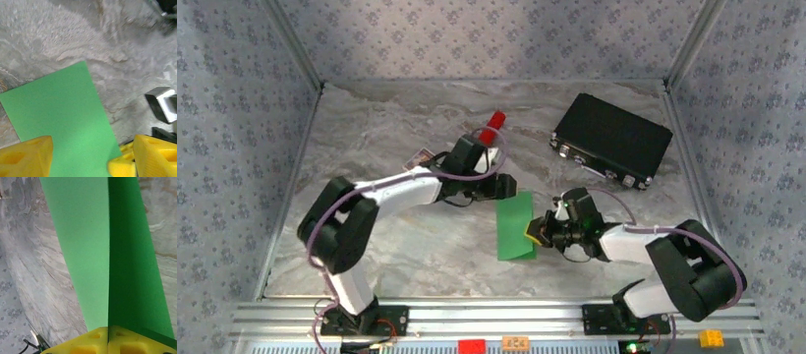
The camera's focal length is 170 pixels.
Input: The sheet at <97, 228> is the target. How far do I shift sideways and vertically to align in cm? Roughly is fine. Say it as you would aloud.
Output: left by one centimetre; up by five centimetres
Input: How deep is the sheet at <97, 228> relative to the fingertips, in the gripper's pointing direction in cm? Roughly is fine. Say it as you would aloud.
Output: three centimetres
